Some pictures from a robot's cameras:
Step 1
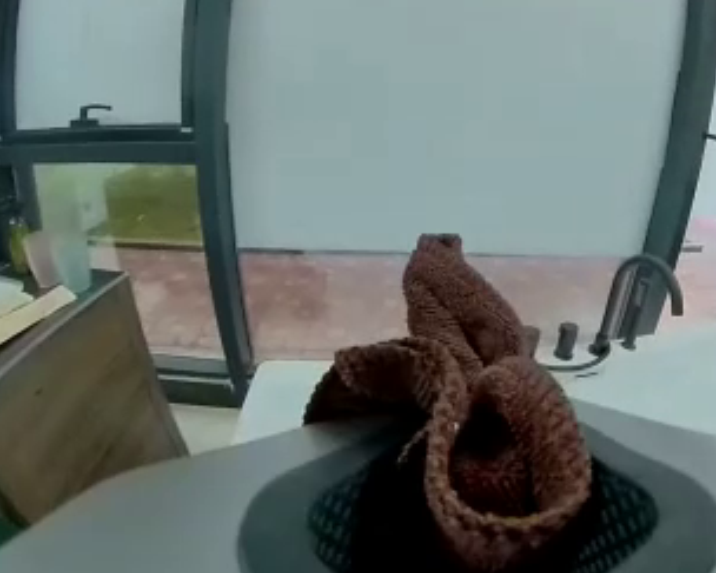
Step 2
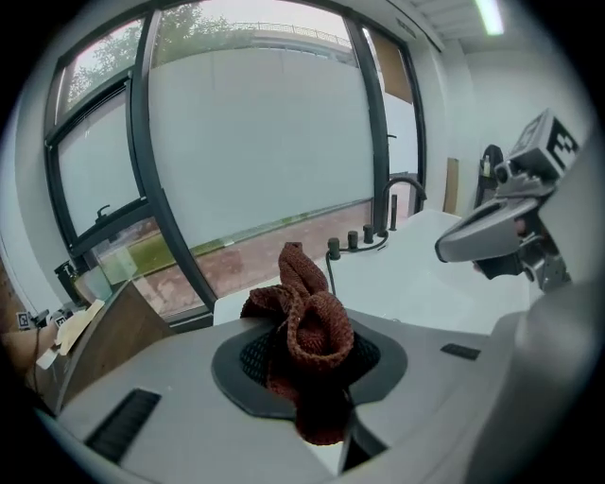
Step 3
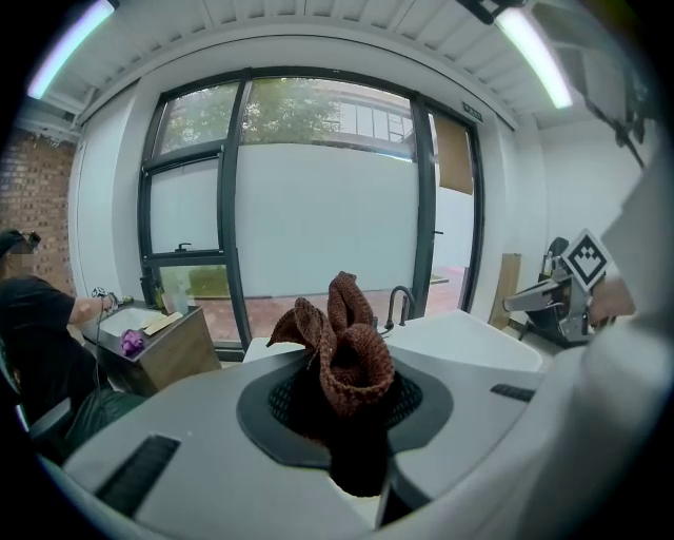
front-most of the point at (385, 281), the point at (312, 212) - The point at (312, 212).
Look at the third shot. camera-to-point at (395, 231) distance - 133.8cm.
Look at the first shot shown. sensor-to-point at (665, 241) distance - 105.5cm.
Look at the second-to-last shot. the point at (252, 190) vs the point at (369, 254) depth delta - 21.9cm.
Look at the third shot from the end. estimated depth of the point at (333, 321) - 133.1cm.
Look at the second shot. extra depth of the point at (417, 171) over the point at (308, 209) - 41.2cm.
